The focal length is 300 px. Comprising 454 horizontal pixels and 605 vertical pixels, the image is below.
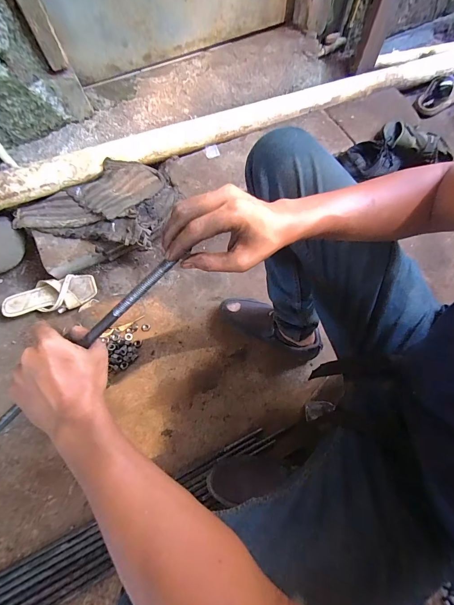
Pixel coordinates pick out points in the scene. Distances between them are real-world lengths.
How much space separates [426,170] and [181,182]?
0.675 metres

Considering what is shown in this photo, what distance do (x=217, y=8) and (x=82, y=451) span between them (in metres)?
1.216

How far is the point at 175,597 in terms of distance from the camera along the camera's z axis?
20.8 centimetres

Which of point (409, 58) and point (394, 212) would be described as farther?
point (409, 58)

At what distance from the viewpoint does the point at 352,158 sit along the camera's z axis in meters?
0.896

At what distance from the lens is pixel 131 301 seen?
1.009 feet

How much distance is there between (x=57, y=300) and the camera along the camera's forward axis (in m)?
0.797

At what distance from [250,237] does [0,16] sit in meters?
0.844

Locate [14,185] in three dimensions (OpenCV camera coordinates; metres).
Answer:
(-0.559, -0.314, 0.777)

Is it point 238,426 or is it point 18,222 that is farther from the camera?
point 18,222

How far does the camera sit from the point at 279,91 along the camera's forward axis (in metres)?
1.008

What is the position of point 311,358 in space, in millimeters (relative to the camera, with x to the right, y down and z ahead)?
(215, 136, 748)

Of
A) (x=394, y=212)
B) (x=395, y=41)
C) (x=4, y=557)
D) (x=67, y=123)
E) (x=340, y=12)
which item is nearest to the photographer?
(x=394, y=212)

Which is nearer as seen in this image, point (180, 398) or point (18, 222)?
point (180, 398)

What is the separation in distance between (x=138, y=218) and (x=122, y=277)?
174 millimetres

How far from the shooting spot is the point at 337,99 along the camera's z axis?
0.993 metres

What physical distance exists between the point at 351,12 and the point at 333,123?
0.455m

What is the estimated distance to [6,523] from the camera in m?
0.652

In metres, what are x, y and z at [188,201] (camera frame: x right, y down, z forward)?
(-0.034, -0.092, 0.263)

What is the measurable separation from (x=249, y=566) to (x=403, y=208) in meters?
0.381

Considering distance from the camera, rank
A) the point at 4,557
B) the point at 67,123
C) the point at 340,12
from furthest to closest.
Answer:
the point at 340,12, the point at 67,123, the point at 4,557

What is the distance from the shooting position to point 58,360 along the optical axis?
0.303m

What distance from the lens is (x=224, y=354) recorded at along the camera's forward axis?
2.521ft
